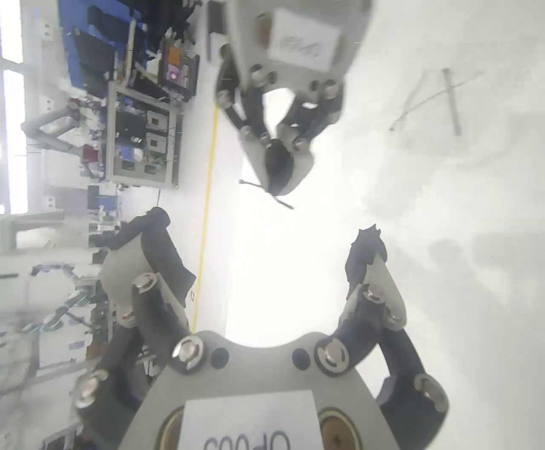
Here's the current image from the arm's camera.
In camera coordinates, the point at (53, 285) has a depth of three hundred forty-four centimetres.
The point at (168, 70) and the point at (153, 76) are thirty-seven centimetres apart.
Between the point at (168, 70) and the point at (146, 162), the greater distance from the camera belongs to the point at (146, 162).
